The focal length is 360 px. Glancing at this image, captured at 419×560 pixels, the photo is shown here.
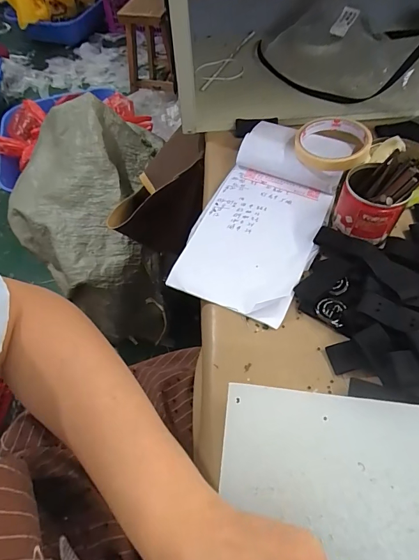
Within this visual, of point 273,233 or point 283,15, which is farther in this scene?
point 283,15

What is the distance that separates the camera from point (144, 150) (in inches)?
37.38

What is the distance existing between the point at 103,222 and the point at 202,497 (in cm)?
71.5

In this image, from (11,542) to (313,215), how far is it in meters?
0.39

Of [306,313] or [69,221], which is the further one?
[69,221]

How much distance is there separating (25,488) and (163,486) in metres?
0.09

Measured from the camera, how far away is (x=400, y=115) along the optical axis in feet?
1.79

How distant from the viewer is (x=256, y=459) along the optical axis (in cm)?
27.2

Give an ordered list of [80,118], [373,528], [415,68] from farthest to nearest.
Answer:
[80,118] → [415,68] → [373,528]

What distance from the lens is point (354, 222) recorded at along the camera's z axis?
38.7cm

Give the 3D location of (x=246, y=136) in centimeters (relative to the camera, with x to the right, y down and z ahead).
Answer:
(4.9, -19.4, 48.0)

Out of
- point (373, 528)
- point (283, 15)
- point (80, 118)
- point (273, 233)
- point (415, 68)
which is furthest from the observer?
point (80, 118)

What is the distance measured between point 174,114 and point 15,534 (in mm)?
1838

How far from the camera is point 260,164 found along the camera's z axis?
0.47m

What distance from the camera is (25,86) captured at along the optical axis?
2295 millimetres

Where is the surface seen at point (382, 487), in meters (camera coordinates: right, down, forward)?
(0.118, 0.140, 0.261)

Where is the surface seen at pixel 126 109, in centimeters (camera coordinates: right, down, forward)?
(-35.5, -73.2, 150.9)

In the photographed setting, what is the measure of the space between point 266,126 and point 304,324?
0.29 metres

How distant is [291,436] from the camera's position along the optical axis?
27.9 cm

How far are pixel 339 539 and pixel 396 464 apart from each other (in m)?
0.06

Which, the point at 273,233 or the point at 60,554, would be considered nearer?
the point at 60,554

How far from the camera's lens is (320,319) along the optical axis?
1.197 ft

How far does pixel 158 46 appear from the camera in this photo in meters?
2.35
